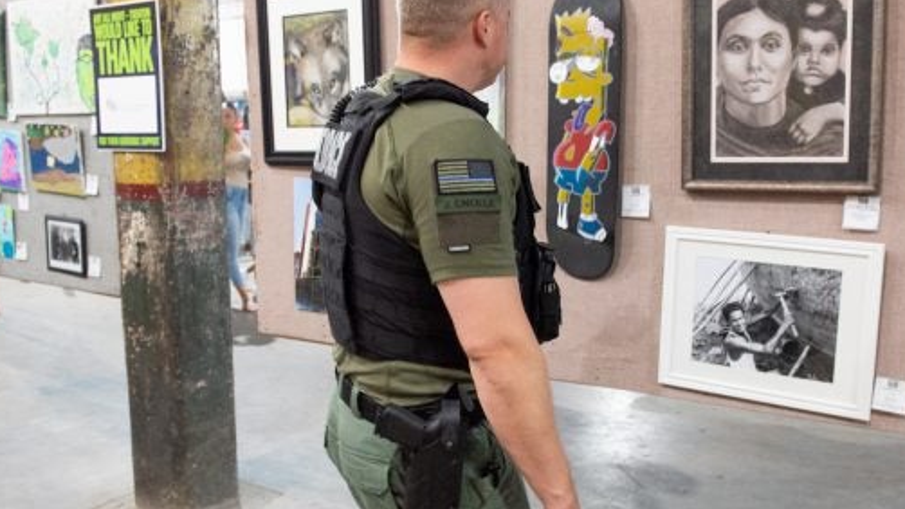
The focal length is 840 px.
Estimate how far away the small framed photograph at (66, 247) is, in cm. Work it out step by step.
Edges: (65, 217), (67, 274)
Real size ≈ 29.7 cm
Size in pixels = √((67 - 65)² + (274 - 217)²) = 57 px
Distance = focal length × real size / size in pixels = 840 × 29.7 / 57 = 437.7 cm
